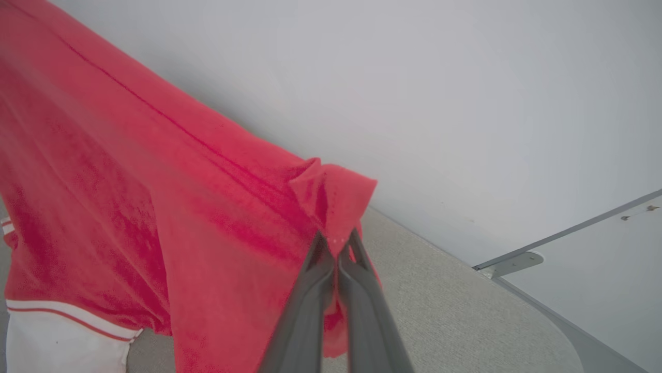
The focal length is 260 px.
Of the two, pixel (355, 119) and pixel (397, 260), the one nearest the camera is pixel (397, 260).
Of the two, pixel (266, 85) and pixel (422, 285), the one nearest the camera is pixel (422, 285).
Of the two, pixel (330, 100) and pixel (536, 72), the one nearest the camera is pixel (536, 72).
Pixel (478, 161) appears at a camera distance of 38.9cm.
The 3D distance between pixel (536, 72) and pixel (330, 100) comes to 27.5cm.
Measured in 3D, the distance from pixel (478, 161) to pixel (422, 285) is 20.5cm.
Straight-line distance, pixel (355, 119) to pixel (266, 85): 17.7cm.
